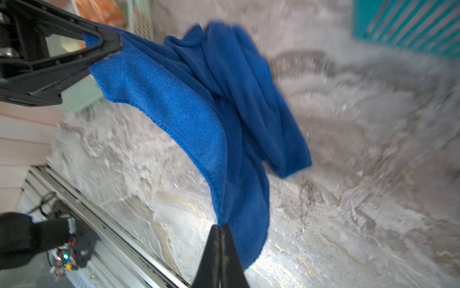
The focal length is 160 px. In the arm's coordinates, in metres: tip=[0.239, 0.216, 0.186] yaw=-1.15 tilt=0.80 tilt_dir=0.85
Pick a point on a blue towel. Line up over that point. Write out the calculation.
Blue towel: at (249, 99)
Spot straight below the gripper: (217, 233)
Gap right in the image ≈ -0.003 m
Gap up in the image ≈ 0.145 m
Image right, in the arm's axes = (cos(yaw), sin(yaw)) = (cos(-1.15), sin(-1.15)) = (0.408, -0.913)
Image up, in the arm's axes = (-sin(yaw), cos(yaw)) = (0.913, 0.408)
Move = gap right · image right + gap up · image up = -0.003 · (0.408, -0.913) + 0.145 · (0.913, 0.408) = (0.131, 0.062) m
Goal = tip + move = (0.239, 0.216) + (0.131, 0.062) = (0.370, 0.278) m
Distance to move = √(0.131² + 0.062²) = 0.145 m
Lined up already (within 0.02 m)? 0.145 ≥ 0.02, so no
